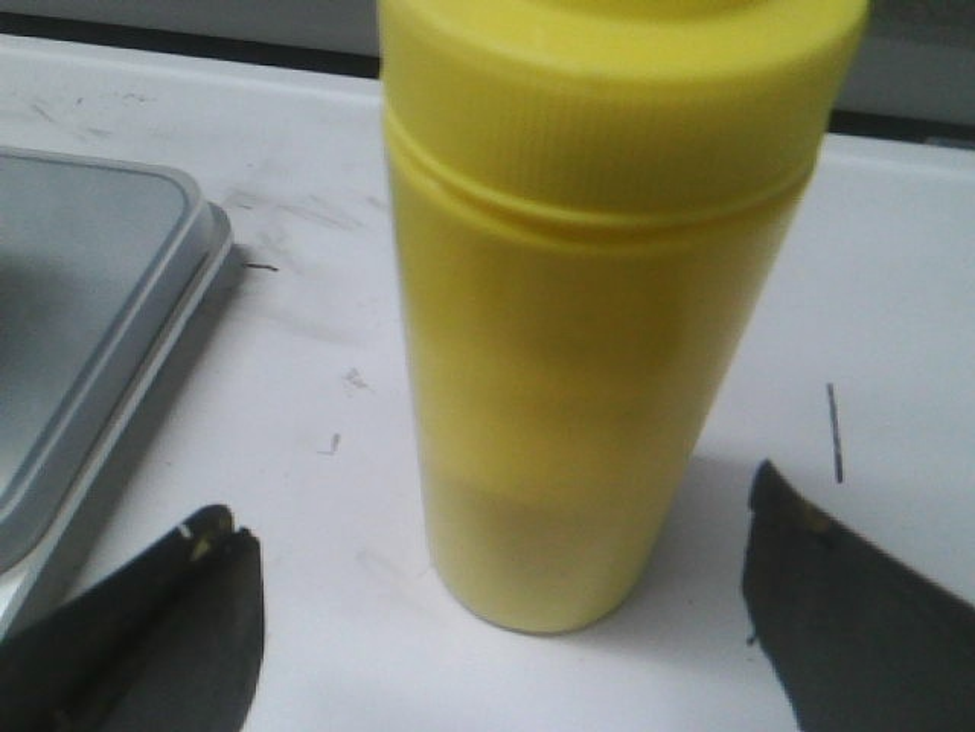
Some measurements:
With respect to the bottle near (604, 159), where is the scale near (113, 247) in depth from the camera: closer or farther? farther
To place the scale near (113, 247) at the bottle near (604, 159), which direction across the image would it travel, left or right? right
